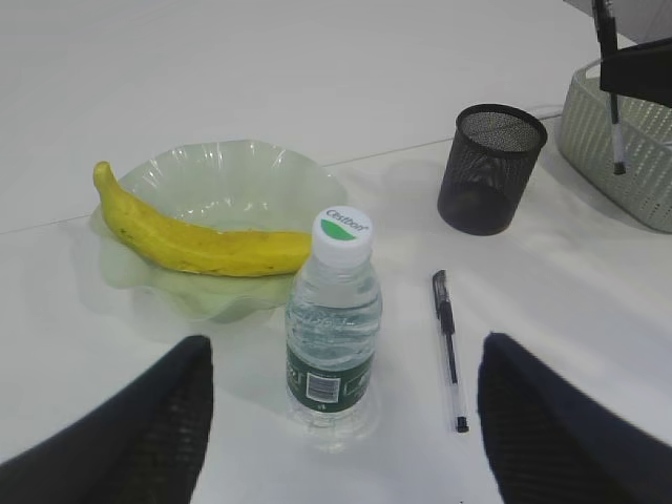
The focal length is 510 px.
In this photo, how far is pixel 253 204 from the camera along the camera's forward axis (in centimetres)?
52.8

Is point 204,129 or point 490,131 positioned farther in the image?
point 204,129

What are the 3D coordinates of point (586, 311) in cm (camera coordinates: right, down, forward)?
(22.3, 6.8, 46.7)

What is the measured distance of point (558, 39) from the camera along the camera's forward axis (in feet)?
2.952

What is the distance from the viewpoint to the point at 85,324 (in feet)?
1.390

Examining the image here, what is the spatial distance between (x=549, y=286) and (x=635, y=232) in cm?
14.1

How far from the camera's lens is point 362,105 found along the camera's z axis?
2.312ft

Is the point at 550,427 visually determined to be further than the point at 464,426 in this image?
No

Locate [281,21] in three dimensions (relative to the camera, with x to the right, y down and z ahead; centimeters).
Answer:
(-9.4, -36.2, 88.0)

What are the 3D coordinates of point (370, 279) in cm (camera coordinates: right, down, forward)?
(1.9, 2.5, 29.3)

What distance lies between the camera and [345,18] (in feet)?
2.979

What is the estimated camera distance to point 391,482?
34.9 centimetres

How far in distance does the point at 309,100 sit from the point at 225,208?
0.250m

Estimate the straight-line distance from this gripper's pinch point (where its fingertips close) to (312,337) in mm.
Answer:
185

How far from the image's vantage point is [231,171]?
1.723ft

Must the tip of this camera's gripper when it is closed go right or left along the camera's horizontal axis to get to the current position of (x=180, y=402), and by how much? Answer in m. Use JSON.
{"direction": "left", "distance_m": 0.032}

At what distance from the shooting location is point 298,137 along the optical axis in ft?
2.099

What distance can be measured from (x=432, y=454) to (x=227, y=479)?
141mm

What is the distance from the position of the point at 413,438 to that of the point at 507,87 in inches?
22.43

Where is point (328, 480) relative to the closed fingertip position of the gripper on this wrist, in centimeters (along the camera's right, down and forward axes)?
(-0.9, 13.2, 22.7)

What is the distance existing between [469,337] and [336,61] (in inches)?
20.10

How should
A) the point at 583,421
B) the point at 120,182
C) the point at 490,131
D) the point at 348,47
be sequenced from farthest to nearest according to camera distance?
1. the point at 348,47
2. the point at 490,131
3. the point at 120,182
4. the point at 583,421

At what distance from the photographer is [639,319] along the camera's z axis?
0.464 metres

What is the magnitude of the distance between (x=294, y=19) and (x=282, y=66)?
0.562 ft

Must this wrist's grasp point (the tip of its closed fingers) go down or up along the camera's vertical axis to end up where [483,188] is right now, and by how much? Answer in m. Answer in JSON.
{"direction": "up", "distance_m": 0.076}

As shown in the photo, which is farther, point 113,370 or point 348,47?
point 348,47

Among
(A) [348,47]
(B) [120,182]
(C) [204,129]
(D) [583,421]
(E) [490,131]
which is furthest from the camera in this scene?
(A) [348,47]
